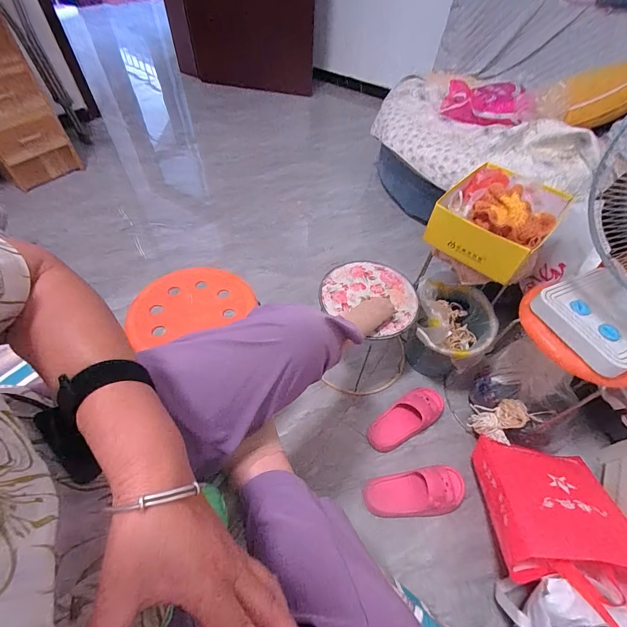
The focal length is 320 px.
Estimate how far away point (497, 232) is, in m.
0.84
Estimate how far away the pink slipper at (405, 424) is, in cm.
99.2
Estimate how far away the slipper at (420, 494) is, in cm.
86.9
